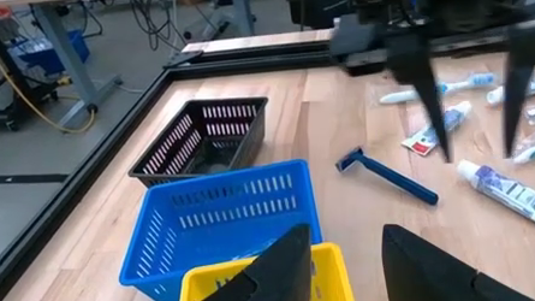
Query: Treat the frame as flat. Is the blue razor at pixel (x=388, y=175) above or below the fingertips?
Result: Above.
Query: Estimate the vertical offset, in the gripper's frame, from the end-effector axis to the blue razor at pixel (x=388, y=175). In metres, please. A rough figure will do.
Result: Down: 0.08m.
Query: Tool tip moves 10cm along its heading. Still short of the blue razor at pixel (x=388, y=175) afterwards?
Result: Yep.
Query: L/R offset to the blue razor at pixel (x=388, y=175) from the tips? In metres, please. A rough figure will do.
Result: Right: 0.07m.
